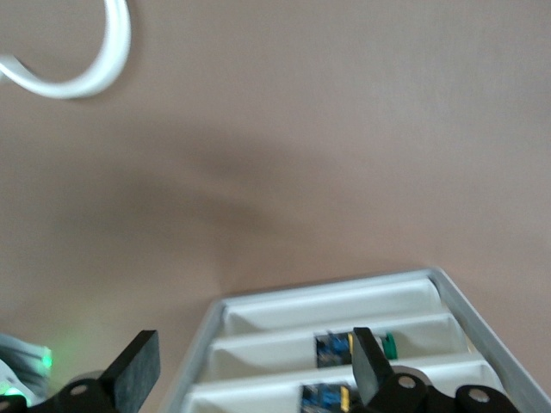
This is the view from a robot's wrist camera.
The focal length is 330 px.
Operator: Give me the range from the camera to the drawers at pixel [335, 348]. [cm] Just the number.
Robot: 32
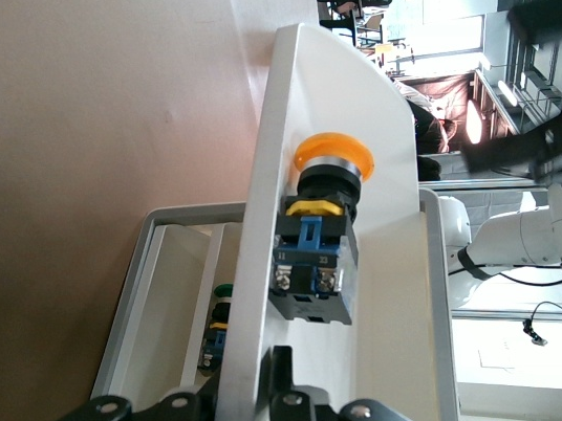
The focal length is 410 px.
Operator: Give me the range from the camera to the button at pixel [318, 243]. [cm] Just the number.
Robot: 16
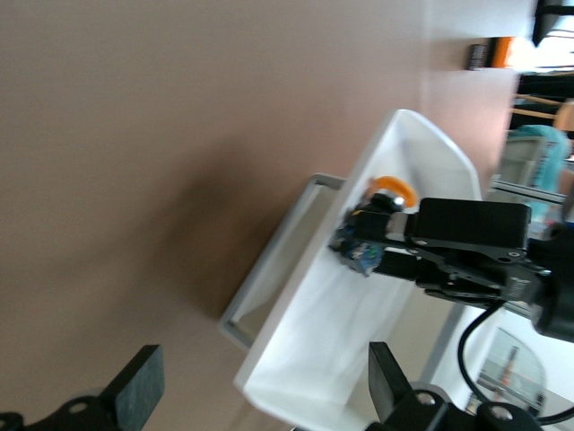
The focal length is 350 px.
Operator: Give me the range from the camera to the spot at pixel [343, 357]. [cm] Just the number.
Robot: 37
